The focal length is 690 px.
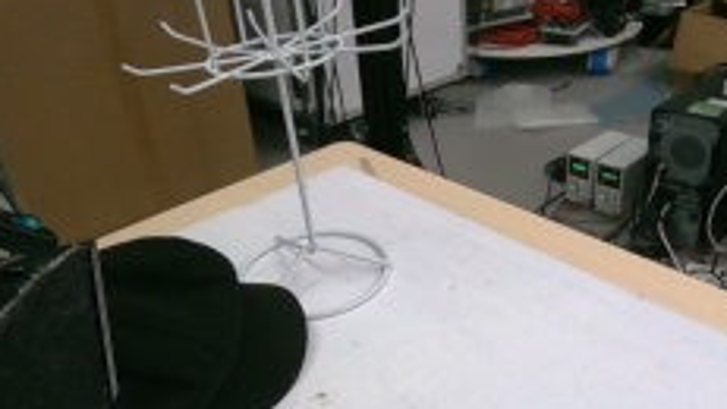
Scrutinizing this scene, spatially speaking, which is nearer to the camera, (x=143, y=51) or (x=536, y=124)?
(x=143, y=51)

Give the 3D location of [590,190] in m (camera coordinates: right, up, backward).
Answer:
(0.647, 0.039, -1.961)

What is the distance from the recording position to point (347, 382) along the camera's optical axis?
18.76 inches

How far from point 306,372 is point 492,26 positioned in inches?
115.81

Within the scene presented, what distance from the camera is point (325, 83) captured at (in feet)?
5.36

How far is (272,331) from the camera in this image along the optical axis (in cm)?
47.9

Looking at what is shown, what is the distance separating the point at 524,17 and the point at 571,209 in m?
1.52

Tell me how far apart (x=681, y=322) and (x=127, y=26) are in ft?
5.88

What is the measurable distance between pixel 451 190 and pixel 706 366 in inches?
13.19

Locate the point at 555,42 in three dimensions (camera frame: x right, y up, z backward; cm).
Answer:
(87.0, 73.1, -314.3)

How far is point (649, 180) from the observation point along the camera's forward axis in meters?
1.76

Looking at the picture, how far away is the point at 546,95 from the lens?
9.553ft

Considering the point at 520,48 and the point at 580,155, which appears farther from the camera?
the point at 520,48

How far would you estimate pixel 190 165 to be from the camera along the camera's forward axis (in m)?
2.20

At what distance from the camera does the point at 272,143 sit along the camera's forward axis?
2698 mm

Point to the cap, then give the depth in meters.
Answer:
[199,347], 0.422 meters

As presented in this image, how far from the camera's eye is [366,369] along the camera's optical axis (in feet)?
1.60

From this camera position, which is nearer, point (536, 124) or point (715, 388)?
point (715, 388)

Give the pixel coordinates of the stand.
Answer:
(300,168)
